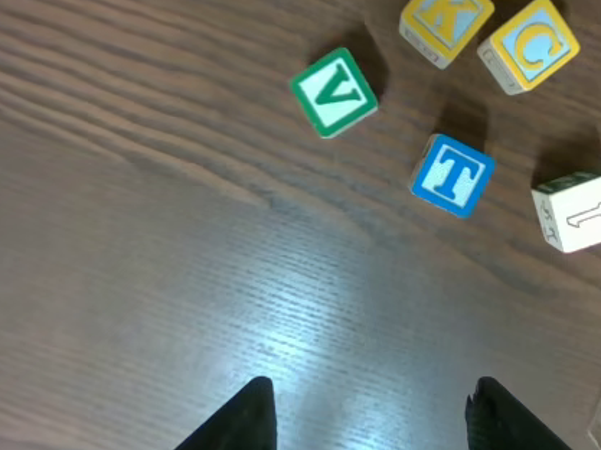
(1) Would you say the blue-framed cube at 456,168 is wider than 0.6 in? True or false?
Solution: true
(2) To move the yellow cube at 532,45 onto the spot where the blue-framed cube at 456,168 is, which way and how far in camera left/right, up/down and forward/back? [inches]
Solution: left by 1.2 in, down by 2.0 in, forward by 0.5 in
